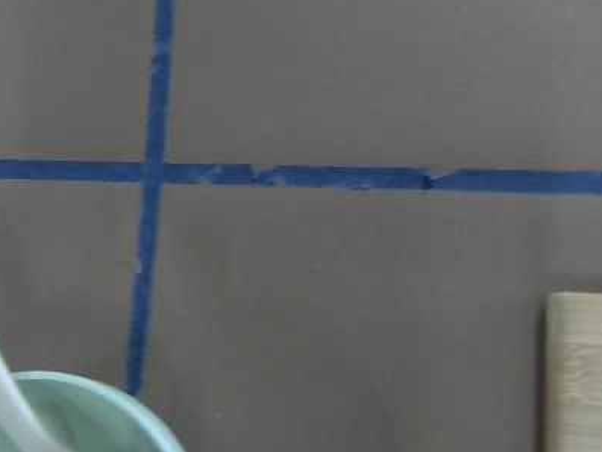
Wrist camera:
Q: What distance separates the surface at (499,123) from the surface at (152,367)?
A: 19.1 centimetres
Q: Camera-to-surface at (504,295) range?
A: 30.7 centimetres
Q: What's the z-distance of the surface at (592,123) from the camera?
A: 30.8 centimetres
